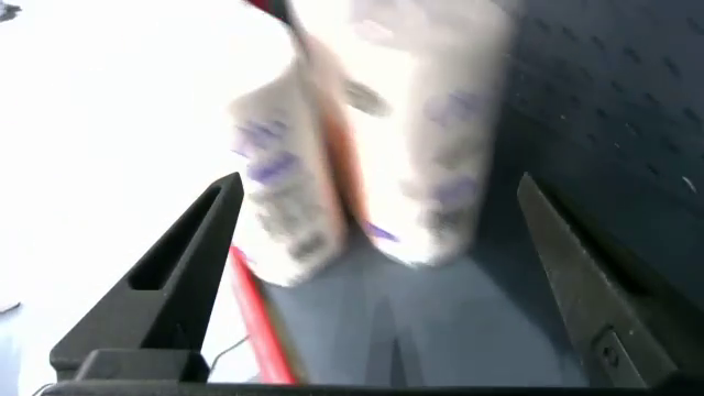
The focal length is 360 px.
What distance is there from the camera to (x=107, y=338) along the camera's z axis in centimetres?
6.7

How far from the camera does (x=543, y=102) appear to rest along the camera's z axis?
325 mm

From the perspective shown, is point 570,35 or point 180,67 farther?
point 570,35

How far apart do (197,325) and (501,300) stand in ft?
0.63

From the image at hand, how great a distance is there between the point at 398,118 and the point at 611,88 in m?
0.21

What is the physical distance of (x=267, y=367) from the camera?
0.752ft

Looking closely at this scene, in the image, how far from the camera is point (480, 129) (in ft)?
0.58

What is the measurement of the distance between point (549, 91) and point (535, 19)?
0.202 ft

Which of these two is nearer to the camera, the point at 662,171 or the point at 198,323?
the point at 198,323

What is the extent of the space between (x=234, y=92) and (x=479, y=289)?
18.4cm

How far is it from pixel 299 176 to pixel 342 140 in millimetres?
36

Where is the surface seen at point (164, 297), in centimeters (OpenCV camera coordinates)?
(-3.8, 2.0, 7.5)

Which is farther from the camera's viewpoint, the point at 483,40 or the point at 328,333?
the point at 328,333

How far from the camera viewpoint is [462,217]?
22.0 cm

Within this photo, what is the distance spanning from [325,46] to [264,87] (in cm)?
4.2

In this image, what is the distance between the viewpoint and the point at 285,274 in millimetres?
246

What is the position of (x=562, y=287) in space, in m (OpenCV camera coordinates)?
(0.057, 0.024, 0.096)

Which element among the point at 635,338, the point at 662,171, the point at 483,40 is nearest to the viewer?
the point at 635,338

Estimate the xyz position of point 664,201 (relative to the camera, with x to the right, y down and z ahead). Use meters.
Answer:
(0.222, 0.002, 0.254)

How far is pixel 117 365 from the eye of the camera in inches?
2.42

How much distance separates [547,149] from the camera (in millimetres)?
309

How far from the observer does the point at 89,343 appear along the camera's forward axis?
6.6 centimetres

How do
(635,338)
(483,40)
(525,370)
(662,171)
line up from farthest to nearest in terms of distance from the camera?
(662,171)
(525,370)
(483,40)
(635,338)
